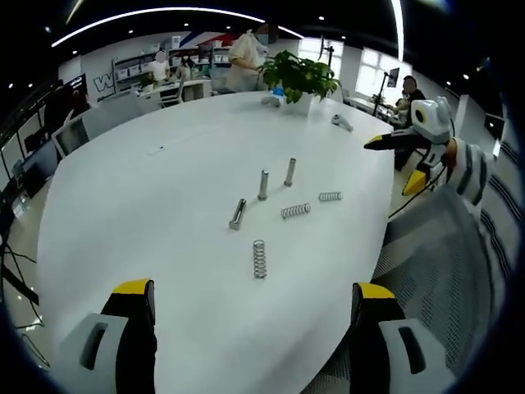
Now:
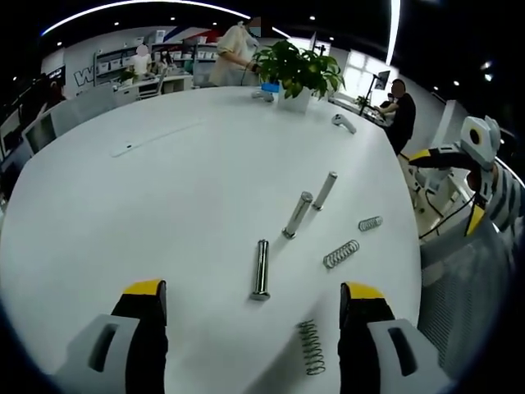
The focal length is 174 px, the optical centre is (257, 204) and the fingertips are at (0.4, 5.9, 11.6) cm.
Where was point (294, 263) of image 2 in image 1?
[261, 213]
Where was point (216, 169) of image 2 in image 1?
[225, 162]
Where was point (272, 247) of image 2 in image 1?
[248, 204]
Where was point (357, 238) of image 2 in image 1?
[312, 203]
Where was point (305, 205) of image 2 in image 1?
[265, 176]
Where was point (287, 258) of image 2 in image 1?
[257, 211]
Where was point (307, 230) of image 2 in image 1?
[276, 197]
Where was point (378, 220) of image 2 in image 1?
[340, 195]
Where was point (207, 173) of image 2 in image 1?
[219, 165]
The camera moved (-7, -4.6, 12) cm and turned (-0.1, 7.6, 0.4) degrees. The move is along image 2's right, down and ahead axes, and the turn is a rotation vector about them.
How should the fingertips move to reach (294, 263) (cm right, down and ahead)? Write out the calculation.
Same point in image 1: (261, 213)
Lens distortion: small
Corrected for the turn = (261, 213) rotated by (0.1, -7.6, -0.4) degrees = (238, 213)
Parallax in x = 238 - 294 = -56 px
Pixels from centre = 238 - 257 = -19 px
Depth = (focal length · move right - pixels from centre · move ahead) / parallax = (174 · (-7) - (-19) · 12) / (-56) = (-1218 - (-228)) / (-56) = -990 / (-56) = 17.7 cm
Right of the camera ≈ 4.0 cm
Down from the camera ≈ 6.3 cm
Offset = (right, down, depth) - fingertips = (4.0, 6.3, 17.7) - (0.4, 5.9, 11.6) = (3.6, 0.4, 6.1) cm
Between the fingers? no
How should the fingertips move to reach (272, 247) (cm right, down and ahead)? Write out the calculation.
Same point in image 1: (248, 204)
Lens distortion: small
Corrected for the turn = (248, 204) rotated by (0.1, -7.6, -0.4) degrees = (225, 204)
Parallax in x = 225 - 272 = -47 px
Pixels from centre = 225 - 257 = -32 px
Depth = (focal length · move right - pixels from centre · move ahead) / parallax = (174 · (-7) - (-32) · 12) / (-47) = (-1218 - (-384)) / (-47) = -834 / (-47) = 17.7 cm
Right of the camera = (x - centre x) · depth / focal length = (272 - 257) · 17.7 / 174 = 1.5 cm
Down from the camera = (y - centre y) · depth / focal length = (247 - 204) · 17.7 / 174 = 4.4 cm
Offset = (right, down, depth) - fingertips = (1.5, 4.4, 17.7) - (0.4, 5.9, 11.6) = (1.1, -1.5, 6.1) cm
Between the fingers? no
